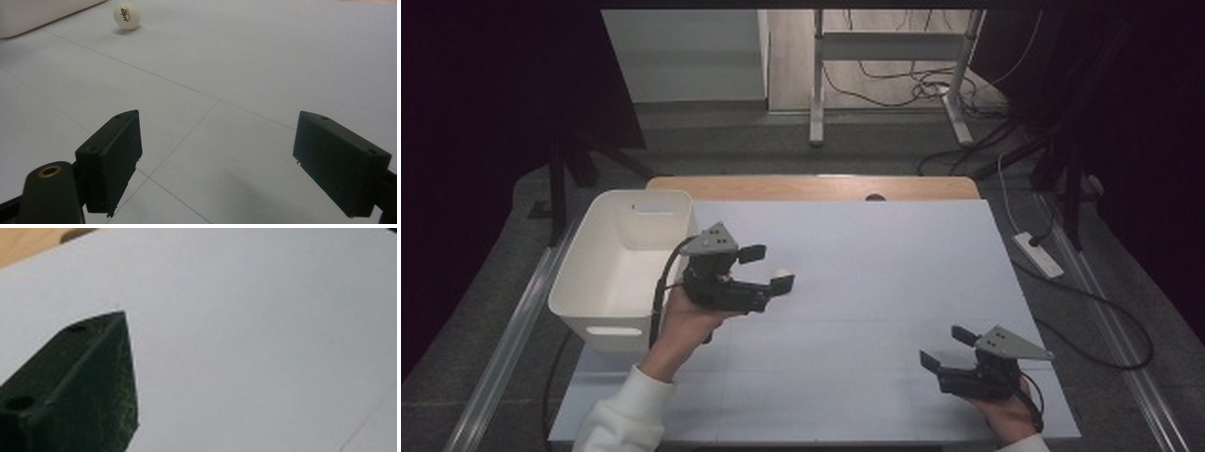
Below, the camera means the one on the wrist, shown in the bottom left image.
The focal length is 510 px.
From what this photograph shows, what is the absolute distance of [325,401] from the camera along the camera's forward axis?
1.186ft

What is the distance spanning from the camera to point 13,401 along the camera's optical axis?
78 millimetres

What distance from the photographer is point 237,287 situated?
1.497ft

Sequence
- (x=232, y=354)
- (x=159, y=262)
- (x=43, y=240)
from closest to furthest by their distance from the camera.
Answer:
1. (x=232, y=354)
2. (x=159, y=262)
3. (x=43, y=240)

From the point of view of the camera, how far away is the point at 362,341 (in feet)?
1.374

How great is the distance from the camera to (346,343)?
413mm

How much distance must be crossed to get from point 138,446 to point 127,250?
218 mm

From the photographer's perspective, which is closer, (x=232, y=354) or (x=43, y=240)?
(x=232, y=354)

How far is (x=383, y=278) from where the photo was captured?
0.494 metres

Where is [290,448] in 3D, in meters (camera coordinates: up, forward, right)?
(-0.072, 0.327, 0.062)

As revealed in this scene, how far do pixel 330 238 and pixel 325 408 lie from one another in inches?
9.71

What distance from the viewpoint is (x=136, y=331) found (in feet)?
1.312

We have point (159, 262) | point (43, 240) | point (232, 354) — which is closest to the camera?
point (232, 354)

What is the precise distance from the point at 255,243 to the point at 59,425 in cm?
45.6

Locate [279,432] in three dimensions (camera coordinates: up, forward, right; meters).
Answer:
(-0.063, 0.337, 0.055)

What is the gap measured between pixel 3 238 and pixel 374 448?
38.4cm

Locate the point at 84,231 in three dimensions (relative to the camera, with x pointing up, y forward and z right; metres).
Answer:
(0.105, 0.532, -0.107)

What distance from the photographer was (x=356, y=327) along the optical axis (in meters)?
0.432

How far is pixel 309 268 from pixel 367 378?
0.148 m

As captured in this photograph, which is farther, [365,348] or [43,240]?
[43,240]

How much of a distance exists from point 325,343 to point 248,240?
155mm

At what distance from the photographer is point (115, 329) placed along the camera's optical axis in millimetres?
101
